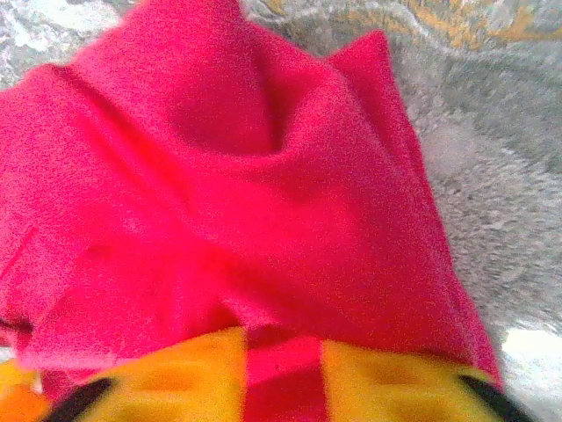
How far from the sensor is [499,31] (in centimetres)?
7.1

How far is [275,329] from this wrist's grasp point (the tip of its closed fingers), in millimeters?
7

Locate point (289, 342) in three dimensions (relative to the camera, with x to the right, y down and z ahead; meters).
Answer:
(0.002, 0.038, 0.100)

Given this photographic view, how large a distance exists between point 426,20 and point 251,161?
0.05m

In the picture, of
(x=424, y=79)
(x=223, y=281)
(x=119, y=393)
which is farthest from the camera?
(x=223, y=281)

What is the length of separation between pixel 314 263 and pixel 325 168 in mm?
25

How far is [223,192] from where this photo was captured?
9.5 centimetres

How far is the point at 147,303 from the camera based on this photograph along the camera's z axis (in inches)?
4.55

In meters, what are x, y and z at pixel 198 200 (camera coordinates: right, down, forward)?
(-0.025, -0.003, 0.100)

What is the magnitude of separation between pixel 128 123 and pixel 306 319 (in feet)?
0.25

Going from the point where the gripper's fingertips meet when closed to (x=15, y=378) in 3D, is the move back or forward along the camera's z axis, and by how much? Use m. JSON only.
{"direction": "forward", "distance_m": 0.072}

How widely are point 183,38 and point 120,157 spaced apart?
0.132ft

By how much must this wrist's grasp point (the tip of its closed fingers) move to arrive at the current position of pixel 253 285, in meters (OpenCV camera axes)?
(-0.009, -0.014, 0.005)

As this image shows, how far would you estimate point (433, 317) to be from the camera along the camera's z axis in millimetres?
83

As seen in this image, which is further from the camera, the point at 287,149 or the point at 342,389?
the point at 287,149

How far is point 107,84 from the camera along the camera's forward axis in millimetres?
99

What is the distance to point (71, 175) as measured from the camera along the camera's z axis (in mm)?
112

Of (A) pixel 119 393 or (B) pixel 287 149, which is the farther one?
(B) pixel 287 149

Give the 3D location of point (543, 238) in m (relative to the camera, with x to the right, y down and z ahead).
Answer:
(0.060, 0.006, 0.077)

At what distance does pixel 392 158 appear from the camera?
3.36 inches

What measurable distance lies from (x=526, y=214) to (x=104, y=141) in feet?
0.38

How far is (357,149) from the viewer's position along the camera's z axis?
0.272ft

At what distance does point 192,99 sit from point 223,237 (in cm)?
3.9

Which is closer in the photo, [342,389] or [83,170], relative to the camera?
[342,389]

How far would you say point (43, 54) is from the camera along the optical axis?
15.2 cm

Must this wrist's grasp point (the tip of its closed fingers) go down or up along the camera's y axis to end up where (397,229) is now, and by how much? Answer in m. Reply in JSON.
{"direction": "up", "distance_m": 0.031}

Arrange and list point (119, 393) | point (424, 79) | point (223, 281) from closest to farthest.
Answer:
1. point (119, 393)
2. point (424, 79)
3. point (223, 281)
